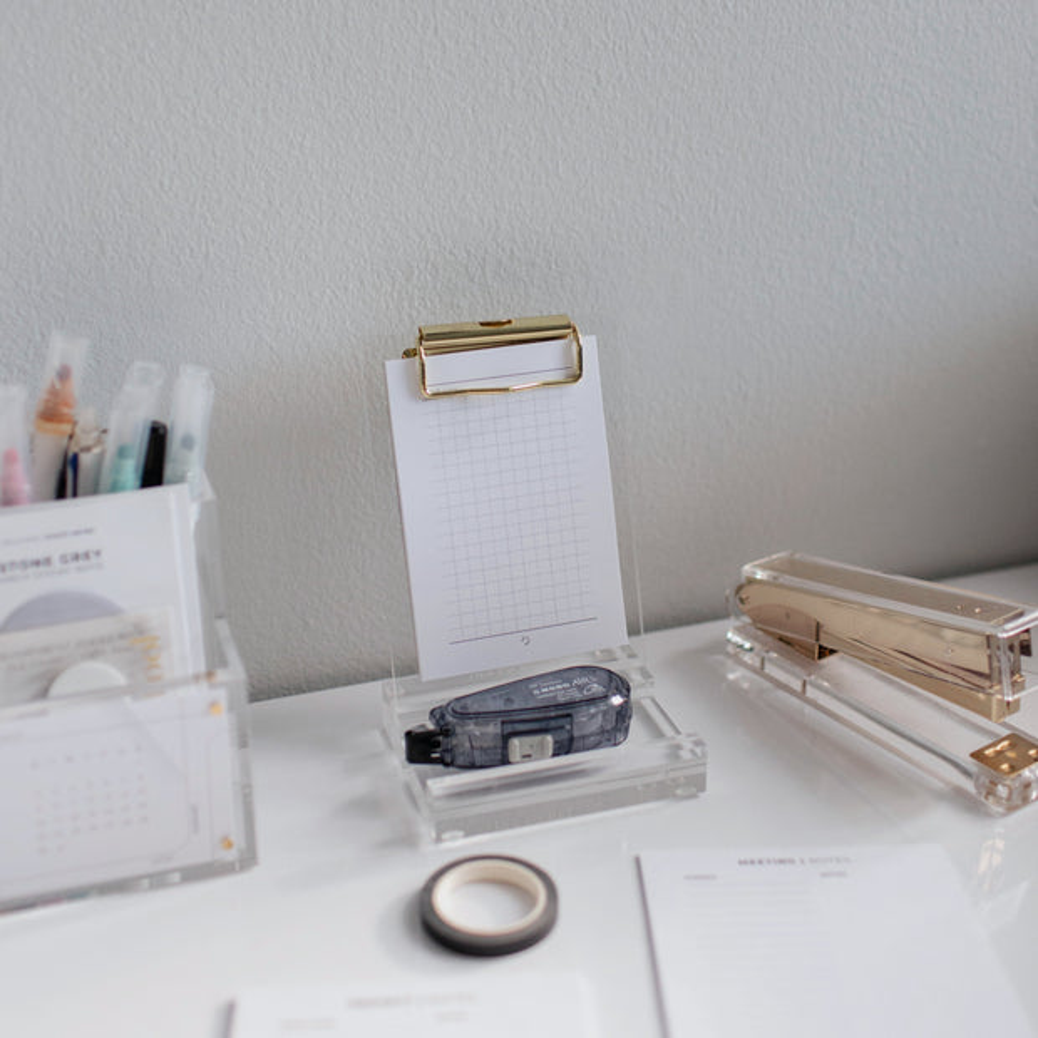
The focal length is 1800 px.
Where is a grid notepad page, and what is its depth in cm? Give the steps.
Pixel: (508, 516)
Edge pixels: (494, 349), (518, 663)
Size in pixels = √((518 - 494)² + (663 - 349)²) = 315 px
Actual size ≈ 12.2 cm
Depth = focal length · actual size / size in pixels = 1800 · 12.2 / 315 = 69.7 cm
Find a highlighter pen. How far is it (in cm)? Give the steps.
Pixel: (56, 414)
Edge pixels: (41, 499), (69, 337)
Size in pixels = √((69 - 41)² + (499 - 337)²) = 164 px
Actual size ≈ 5.7 cm
Depth = focal length · actual size / size in pixels = 1800 · 5.7 / 164 = 62.6 cm
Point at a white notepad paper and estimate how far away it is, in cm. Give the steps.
Pixel: (821, 946)
Edge pixels: (650, 923), (998, 966)
Size in pixels = √((998 - 650)² + (966 - 923)²) = 351 px
Actual size ≈ 11.3 cm
Depth = focal length · actual size / size in pixels = 1800 · 11.3 / 351 = 57.9 cm
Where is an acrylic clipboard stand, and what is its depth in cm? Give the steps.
Pixel: (554, 775)
Edge pixels: (524, 323), (549, 821)
Size in pixels = √((549 - 524)² + (821 - 323)²) = 499 px
Actual size ≈ 18.0 cm
Depth = focal length · actual size / size in pixels = 1800 · 18.0 / 499 = 64.9 cm
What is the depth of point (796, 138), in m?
0.730
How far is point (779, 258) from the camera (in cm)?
74.7
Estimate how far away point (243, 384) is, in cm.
70.3
